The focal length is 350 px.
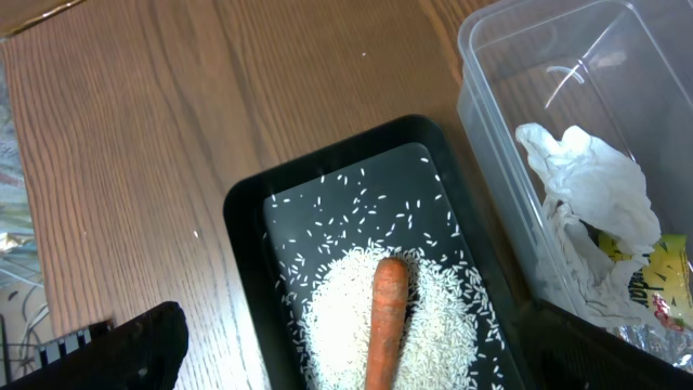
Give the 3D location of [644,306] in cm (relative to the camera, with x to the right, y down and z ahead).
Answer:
(21.8, 8.1, 25.7)

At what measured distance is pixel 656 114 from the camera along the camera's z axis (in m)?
0.247

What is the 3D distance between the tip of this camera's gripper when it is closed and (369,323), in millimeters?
207

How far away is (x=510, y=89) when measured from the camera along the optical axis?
0.995 ft

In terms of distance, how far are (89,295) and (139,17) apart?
0.962 feet

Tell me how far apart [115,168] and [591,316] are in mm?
431

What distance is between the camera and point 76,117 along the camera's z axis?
1.215 feet

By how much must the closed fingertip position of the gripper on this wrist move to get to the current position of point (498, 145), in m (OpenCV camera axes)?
(0.091, -0.064, 0.116)

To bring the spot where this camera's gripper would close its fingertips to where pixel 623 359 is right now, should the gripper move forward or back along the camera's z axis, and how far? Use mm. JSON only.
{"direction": "back", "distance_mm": 34}

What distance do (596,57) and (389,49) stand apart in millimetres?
171

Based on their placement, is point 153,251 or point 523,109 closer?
point 523,109

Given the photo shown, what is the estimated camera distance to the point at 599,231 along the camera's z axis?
26.9 cm

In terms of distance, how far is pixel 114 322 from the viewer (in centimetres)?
32.7

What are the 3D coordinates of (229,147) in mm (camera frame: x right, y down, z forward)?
(-115, -46, 337)

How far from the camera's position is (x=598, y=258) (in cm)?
24.9

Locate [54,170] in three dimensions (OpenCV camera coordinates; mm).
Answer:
(-308, -26, 364)

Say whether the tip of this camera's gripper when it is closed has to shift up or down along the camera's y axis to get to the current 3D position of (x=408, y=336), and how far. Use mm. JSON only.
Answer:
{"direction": "down", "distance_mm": 79}

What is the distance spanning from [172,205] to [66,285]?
0.438 feet

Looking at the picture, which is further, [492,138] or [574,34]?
[574,34]

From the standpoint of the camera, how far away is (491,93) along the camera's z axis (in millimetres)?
207

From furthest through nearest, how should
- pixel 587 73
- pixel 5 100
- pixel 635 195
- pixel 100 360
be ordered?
pixel 5 100 > pixel 587 73 > pixel 635 195 > pixel 100 360

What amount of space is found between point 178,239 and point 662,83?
1.317ft

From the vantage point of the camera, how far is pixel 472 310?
0.916 ft

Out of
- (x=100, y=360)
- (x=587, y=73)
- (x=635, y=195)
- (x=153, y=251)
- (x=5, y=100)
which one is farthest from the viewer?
(x=5, y=100)

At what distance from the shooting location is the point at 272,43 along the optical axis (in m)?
0.347

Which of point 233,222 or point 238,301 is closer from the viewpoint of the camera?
point 233,222

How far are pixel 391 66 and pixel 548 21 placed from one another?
130mm
